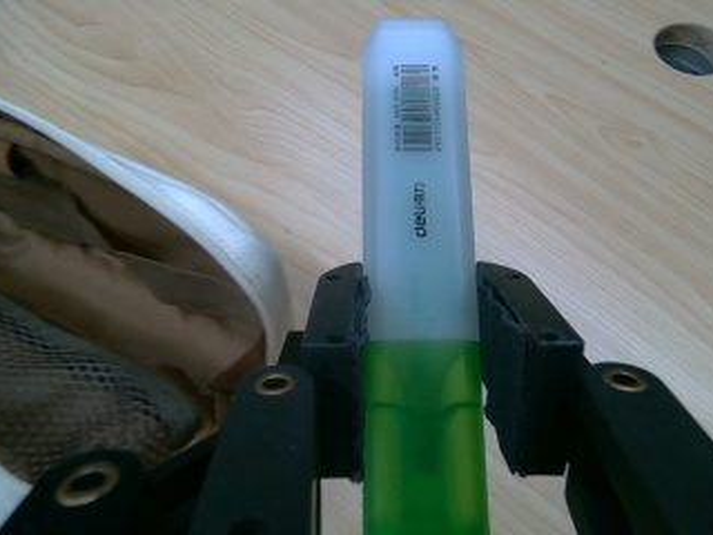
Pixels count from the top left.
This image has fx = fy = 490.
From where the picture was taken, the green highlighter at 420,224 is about 0.08 metres away.
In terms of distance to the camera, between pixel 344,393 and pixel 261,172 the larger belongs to pixel 261,172.
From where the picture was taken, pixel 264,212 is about 0.28 metres away.
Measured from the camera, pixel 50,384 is 0.18 metres away.
